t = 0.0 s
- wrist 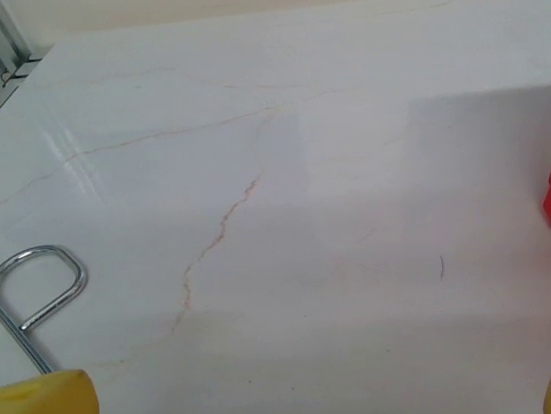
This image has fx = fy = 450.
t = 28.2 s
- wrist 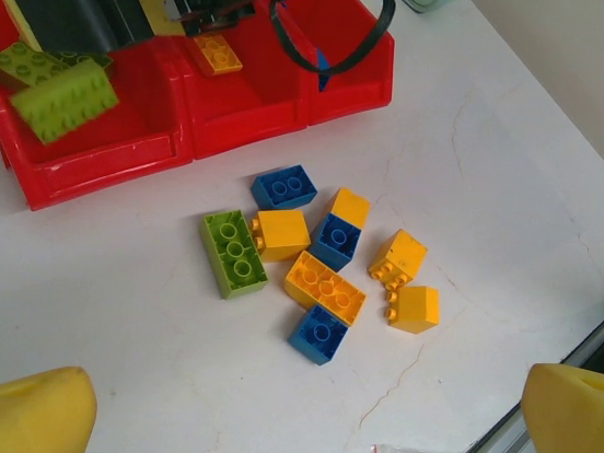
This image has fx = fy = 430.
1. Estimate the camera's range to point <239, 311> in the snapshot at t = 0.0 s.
19.3cm
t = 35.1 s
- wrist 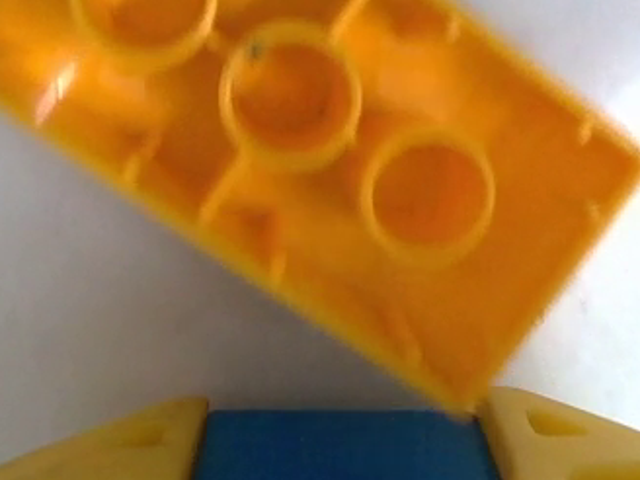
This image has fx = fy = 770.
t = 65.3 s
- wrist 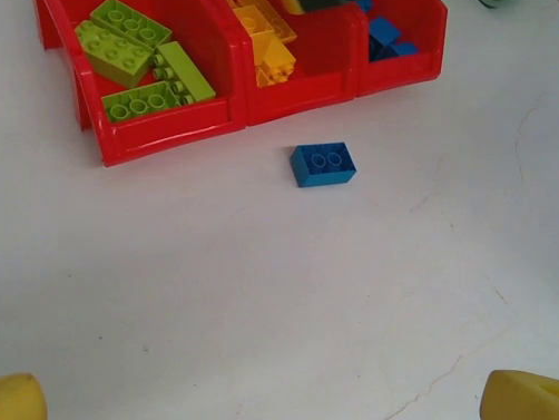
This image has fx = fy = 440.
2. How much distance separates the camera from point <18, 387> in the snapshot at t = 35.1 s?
9.6cm
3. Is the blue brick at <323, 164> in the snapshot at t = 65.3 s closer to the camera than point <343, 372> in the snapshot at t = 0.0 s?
No
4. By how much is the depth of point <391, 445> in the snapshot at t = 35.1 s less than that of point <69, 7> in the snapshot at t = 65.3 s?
28.7cm
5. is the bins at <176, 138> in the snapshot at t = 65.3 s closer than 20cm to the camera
No
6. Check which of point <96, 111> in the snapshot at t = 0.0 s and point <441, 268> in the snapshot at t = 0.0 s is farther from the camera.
Point <96, 111> in the snapshot at t = 0.0 s
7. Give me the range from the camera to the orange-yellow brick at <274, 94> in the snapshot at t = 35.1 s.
7.6cm
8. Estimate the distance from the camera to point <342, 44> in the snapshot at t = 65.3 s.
39.4cm
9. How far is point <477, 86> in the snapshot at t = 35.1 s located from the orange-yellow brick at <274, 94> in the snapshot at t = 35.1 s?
2.0cm
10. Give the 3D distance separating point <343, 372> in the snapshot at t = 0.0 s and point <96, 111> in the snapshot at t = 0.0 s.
25.8cm
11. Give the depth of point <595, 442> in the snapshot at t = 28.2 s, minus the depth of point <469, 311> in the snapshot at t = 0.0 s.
-10.2cm
